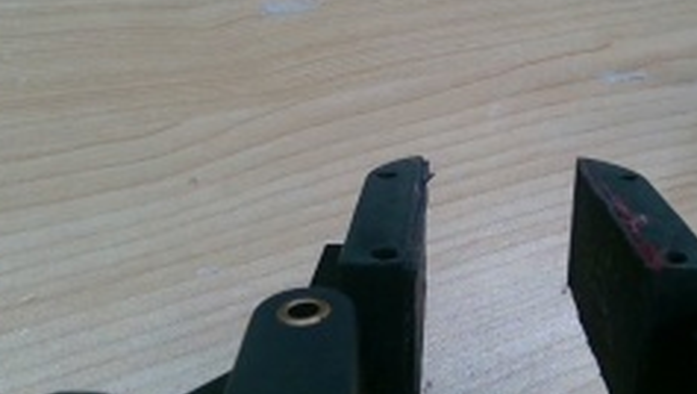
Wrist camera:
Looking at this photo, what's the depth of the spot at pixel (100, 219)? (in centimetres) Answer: ~17.0 cm
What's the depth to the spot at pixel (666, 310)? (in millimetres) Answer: ~68 mm
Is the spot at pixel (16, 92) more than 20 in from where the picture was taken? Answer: Nope
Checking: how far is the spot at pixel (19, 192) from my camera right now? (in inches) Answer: ~6.9 in
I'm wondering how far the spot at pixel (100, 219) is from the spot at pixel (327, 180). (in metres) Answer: ~0.057 m
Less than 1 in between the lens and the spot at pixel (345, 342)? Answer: Nope
